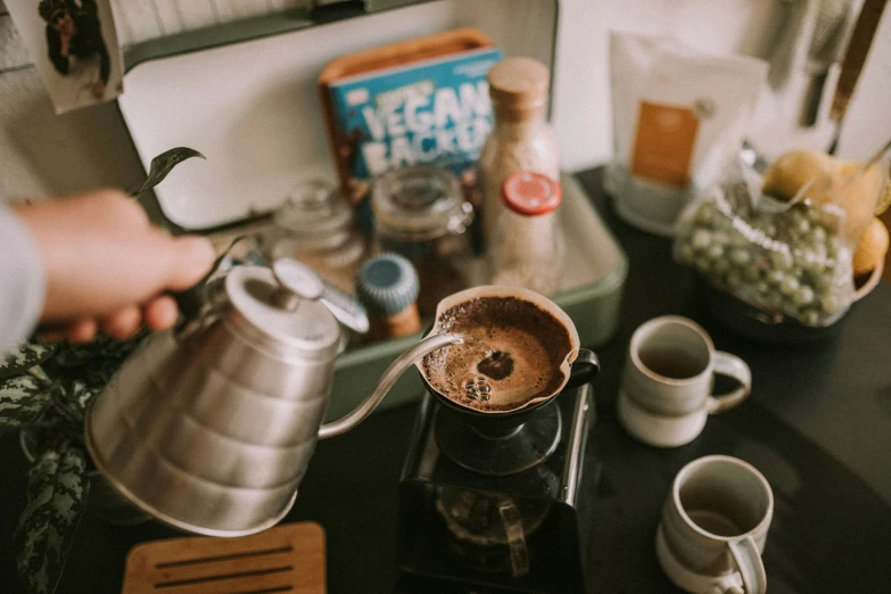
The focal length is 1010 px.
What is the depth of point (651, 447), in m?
0.868
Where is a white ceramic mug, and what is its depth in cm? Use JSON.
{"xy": [675, 381], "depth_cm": 79.9}
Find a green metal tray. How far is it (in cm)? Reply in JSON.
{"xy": [574, 298], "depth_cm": 86.5}
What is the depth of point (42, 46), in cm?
80.1
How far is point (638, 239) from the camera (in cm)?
104.1
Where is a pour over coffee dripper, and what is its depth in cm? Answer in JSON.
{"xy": [522, 420], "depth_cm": 70.0}
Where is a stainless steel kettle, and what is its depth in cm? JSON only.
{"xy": [229, 405], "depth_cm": 57.9}
